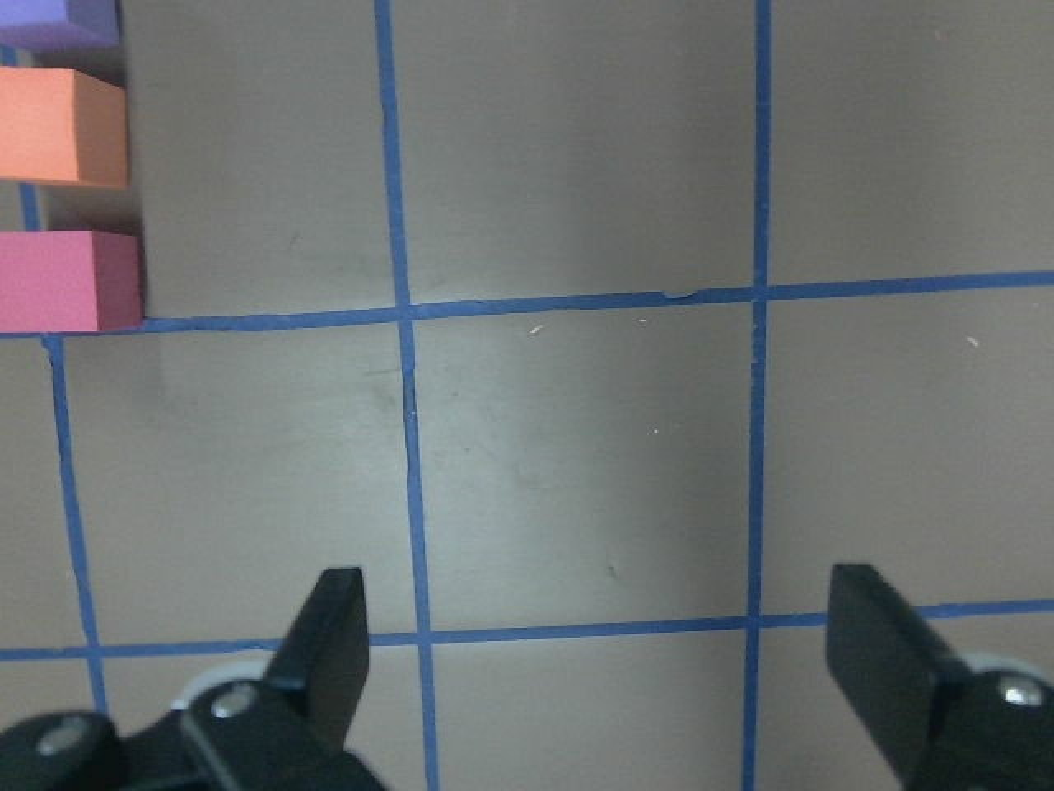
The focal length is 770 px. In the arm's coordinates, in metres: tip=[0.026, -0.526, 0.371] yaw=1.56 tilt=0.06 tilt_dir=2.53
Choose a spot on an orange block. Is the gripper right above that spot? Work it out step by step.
Orange block: at (63, 131)
Spot straight below the gripper: (551, 364)
Offset right in the picture ≈ -0.277 m
Offset up in the picture ≈ 0.146 m
Picture right, in the arm's axes = (cos(yaw), sin(yaw)) = (cos(1.56), sin(1.56)) = (0.011, 1.000)
Picture up, in the arm's axes = (-sin(yaw), cos(yaw)) = (-1.000, 0.011)
Move = offset right × picture right + offset up × picture up = -0.277 × (0.011, 1.000) + 0.146 × (-1.000, 0.011) = (-0.149, -0.275) m
Goal = tip + move = (0.026, -0.526) + (-0.149, -0.275) = (-0.123, -0.801) m
Distance to move = √((-0.149)² + (-0.275)²) = 0.313 m
Lined up (within 0.02 m)? 0.313 ≥ 0.02, so no
